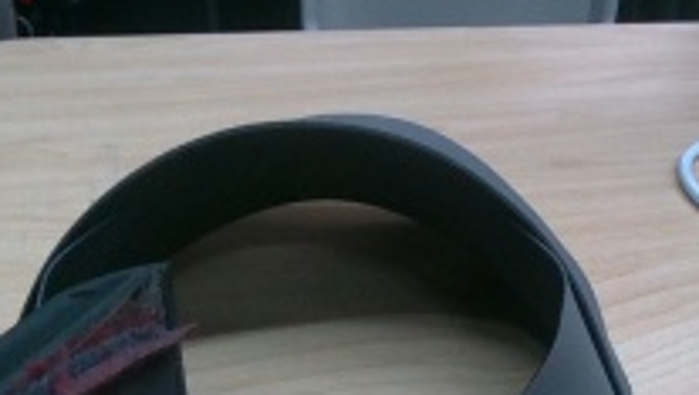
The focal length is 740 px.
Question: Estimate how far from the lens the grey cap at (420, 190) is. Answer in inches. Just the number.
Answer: 7.3

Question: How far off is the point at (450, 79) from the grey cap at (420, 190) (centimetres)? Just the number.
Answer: 27.3

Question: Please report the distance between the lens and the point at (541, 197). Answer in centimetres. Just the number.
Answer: 30.2

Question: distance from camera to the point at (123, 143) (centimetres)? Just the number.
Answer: 35.4

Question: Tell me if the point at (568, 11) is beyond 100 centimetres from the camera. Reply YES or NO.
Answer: YES

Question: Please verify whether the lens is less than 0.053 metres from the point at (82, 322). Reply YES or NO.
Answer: NO

